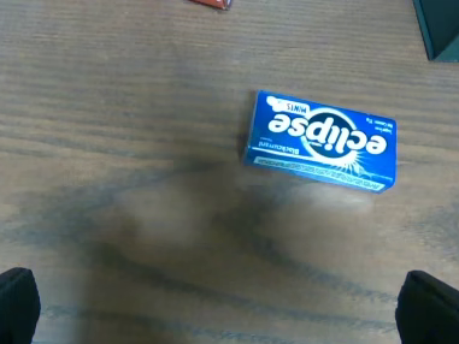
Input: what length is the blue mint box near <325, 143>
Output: 75 mm.
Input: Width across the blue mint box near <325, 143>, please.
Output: 39 mm.
